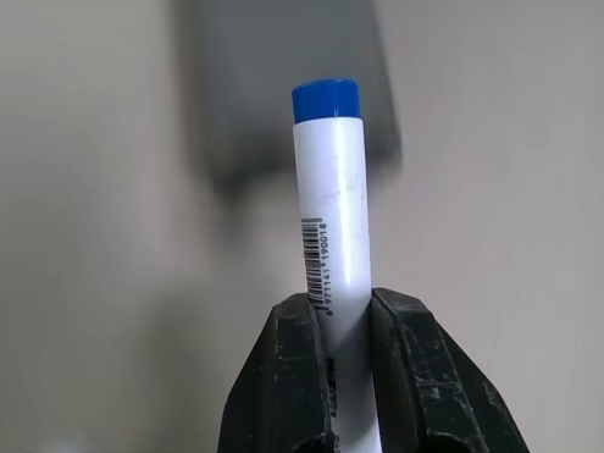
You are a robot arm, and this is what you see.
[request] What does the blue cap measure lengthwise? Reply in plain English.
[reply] I'd guess 0.012 metres.
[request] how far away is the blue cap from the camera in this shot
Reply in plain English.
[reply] 0.089 metres from the camera.
